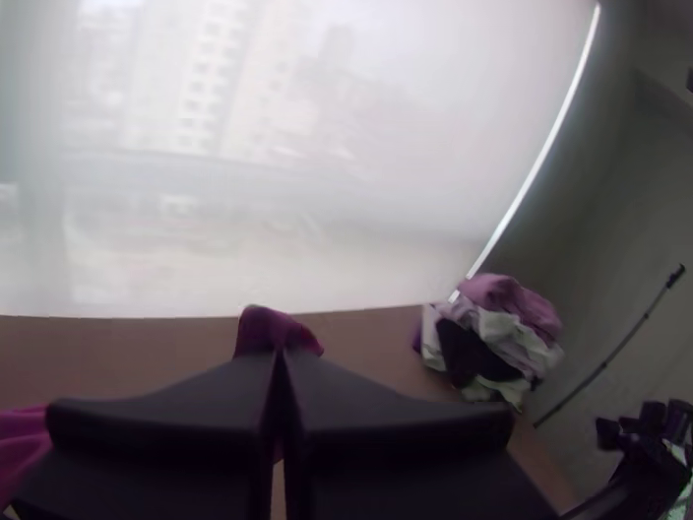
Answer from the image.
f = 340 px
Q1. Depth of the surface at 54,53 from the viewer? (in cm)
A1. 26.8 centimetres

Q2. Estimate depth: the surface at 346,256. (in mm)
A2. 830 millimetres

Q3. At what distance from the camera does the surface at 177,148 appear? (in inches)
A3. 18.5 inches

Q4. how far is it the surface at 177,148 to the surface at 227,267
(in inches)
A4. 11.1 inches

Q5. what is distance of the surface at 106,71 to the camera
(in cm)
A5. 33.3 centimetres

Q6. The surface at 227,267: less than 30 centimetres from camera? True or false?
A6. False

